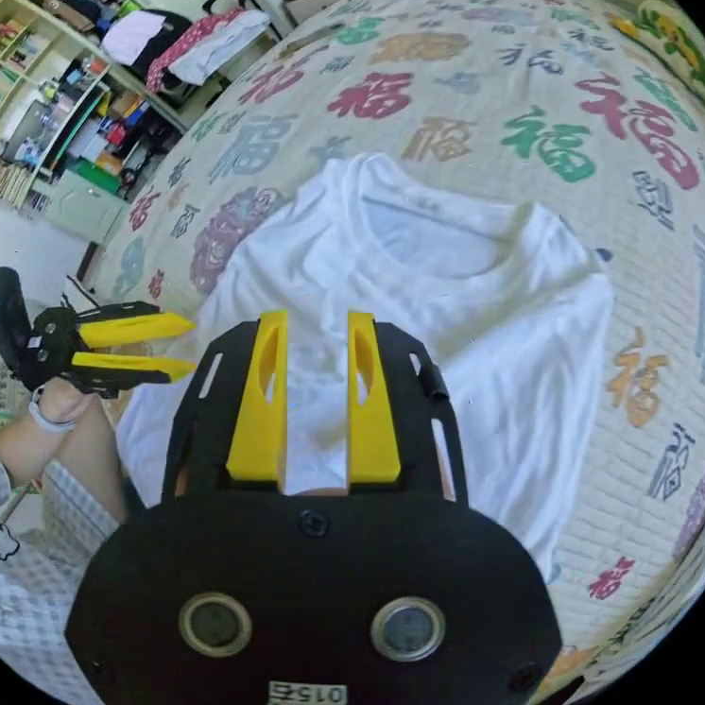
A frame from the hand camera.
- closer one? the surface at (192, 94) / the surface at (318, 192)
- The surface at (318, 192).
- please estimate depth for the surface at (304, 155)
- 30 centimeters.
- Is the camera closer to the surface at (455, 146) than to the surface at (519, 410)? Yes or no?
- No.
